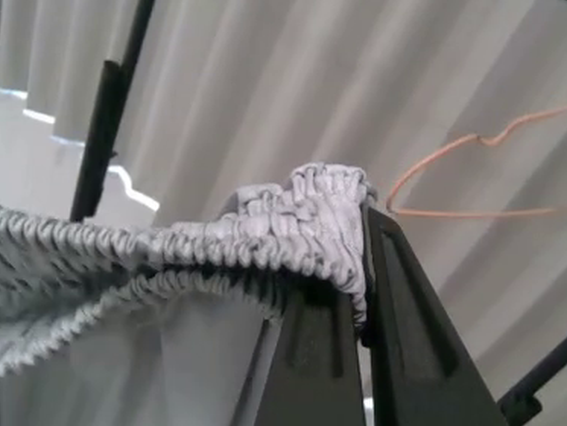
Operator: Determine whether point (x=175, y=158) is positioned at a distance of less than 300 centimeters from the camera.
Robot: yep
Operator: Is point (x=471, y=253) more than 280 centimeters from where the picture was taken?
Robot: nope
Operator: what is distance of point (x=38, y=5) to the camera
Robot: 174.2 centimeters
